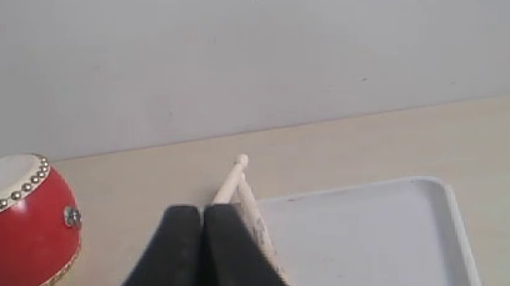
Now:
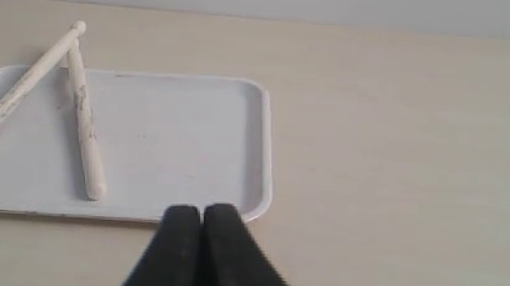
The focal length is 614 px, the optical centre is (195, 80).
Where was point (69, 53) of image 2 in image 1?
[238, 187]
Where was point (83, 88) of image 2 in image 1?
[259, 220]
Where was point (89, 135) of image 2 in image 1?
[276, 269]
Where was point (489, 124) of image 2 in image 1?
out of view
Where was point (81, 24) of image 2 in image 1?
[243, 157]
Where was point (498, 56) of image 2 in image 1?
out of view
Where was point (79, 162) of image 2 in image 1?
out of view
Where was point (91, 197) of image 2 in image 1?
out of view
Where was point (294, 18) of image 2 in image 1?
[456, 99]
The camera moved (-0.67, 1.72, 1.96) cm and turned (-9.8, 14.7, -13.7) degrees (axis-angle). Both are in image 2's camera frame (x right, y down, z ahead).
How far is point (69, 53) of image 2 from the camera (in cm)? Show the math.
Same point in image 1: (238, 187)
Lens distortion: small
Without the rotation = (238, 187) rotated by (9.8, -14.7, 13.7) degrees = (66, 71)
Shift in y = 71 - 53 = 18 px
Pixels from centre = 71 - 80 = -9 px
Depth = (focal length * move down - pixels from centre * move ahead) / shift = (614 * 1.72 - (-9) * 1.96) / 18 = (1056.08 - (-17.64)) / 18 = 1073.72 / 18 = 59.7 cm
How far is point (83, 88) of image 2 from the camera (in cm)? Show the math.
Same point in image 1: (259, 220)
Lens distortion: small
Without the rotation = (259, 220) rotated by (9.8, -14.7, 13.7) degrees = (80, 106)
Shift in y = 106 - 88 = 18 px
Pixels from centre = 106 - 80 = 26 px
Depth = (focal length * move down - pixels from centre * move ahead) / shift = (614 * 1.72 - 26 * 1.96) / 18 = (1056.08 - 50.96) / 18 = 1005.12 / 18 = 55.8 cm
